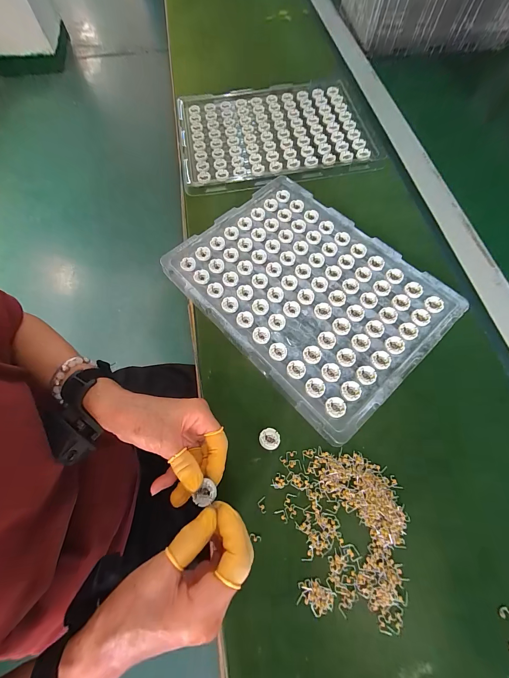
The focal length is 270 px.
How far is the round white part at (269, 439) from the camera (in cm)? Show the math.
Opposite edges: (269, 427), (269, 451)
Physical span ≈ 2.7 cm
Span in the image = 451 - 427 = 24 px
Distance from the camera = focal length · physical span / span in the image = 270 · 2.7 / 24 = 30.4 cm
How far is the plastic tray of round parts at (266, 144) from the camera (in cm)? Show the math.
Opposite edges: (178, 148), (366, 126)
Physical span ≈ 35.3 cm
Span in the image = √((366 - 178)² + (148 - 126)²) = 189 px
Distance from the camera = focal length · physical span / span in the image = 270 · 35.3 / 189 = 50.4 cm
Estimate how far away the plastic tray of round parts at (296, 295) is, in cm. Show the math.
Opposite edges: (224, 213), (406, 378)
Physical span ≈ 34.0 cm
Span in the image = √((406 - 224)² + (378 - 213)²) = 246 px
Distance from the camera = focal length · physical span / span in the image = 270 · 34.0 / 246 = 37.3 cm
